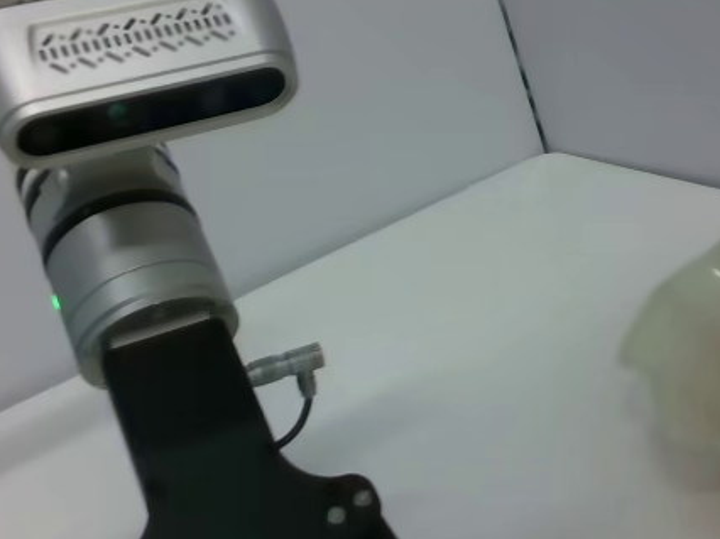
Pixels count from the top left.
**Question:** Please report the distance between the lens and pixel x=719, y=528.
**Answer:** ~0.418 m.

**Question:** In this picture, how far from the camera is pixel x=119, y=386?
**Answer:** ~0.349 m.

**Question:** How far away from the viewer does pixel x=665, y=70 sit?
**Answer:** ~0.724 m.

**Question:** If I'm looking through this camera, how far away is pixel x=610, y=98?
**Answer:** ~0.806 m.

